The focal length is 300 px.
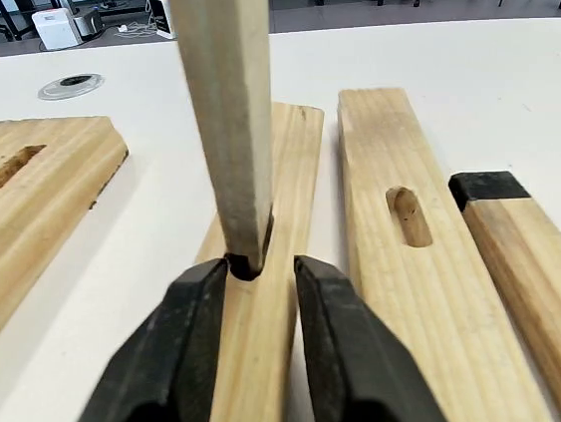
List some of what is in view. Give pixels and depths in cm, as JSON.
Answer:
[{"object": "flat leg", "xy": [263, 368], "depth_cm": 8.0}, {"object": "crossbar", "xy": [224, 97], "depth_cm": 6.3}]

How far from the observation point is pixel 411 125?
0.17 meters

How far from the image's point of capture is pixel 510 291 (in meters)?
0.11

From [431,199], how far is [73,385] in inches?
6.01

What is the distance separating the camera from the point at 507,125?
0.658 ft

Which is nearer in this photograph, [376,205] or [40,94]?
[376,205]

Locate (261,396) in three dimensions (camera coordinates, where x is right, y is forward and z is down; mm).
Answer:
(-5, 75, 48)

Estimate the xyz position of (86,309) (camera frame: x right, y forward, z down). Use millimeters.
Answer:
(-81, 120, 41)

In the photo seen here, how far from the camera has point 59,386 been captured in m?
0.10

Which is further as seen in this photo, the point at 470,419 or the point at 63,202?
the point at 63,202

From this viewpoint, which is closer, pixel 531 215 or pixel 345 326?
pixel 345 326

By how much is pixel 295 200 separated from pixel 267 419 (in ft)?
0.28

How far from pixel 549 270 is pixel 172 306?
125mm

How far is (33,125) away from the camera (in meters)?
0.18

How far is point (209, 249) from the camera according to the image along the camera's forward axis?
0.11 m

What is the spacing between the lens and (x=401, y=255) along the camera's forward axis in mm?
107

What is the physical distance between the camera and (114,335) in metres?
0.11

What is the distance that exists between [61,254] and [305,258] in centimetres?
12.6
